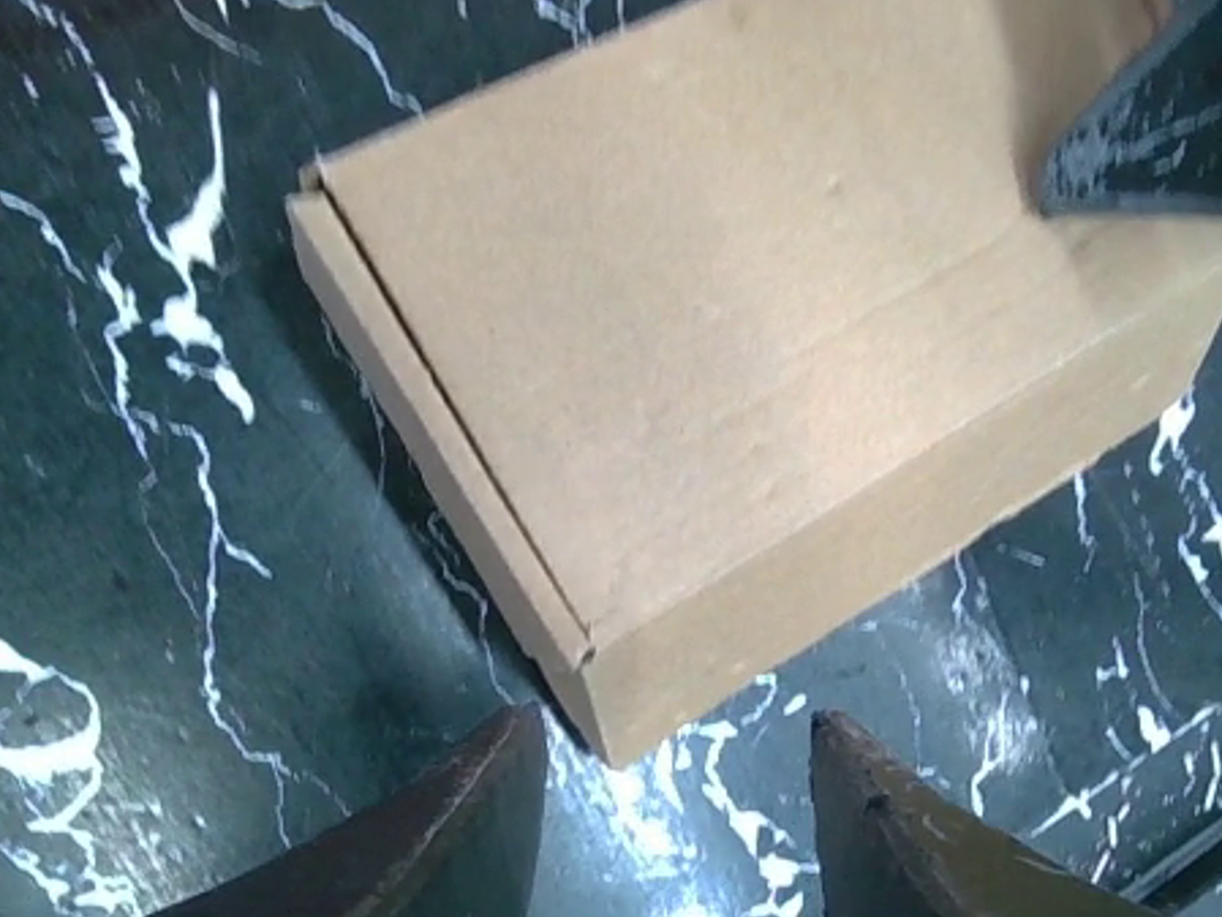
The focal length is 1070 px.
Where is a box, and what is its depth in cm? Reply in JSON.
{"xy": [717, 322], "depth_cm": 19.3}
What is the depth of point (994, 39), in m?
0.210
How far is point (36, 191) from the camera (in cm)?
20.1
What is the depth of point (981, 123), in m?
0.209
